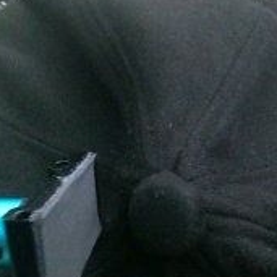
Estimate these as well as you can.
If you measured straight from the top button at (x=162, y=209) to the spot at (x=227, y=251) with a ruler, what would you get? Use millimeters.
18 millimeters
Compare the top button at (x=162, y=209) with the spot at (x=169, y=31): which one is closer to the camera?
The top button at (x=162, y=209)
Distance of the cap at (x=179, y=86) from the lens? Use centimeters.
10 centimeters
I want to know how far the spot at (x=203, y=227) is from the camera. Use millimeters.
80 millimeters
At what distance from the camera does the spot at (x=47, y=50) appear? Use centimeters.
13 centimeters
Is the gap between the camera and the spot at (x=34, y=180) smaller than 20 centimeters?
Yes
